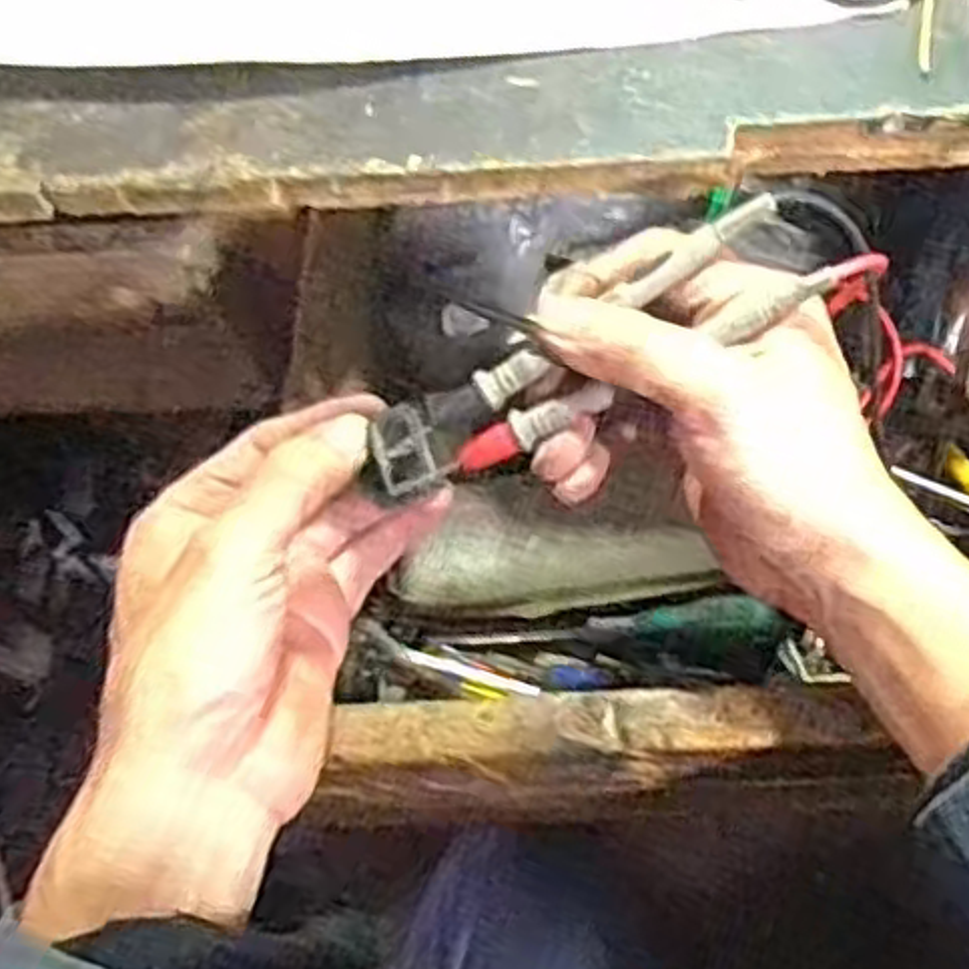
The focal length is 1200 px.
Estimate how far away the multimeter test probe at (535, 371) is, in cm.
38.1
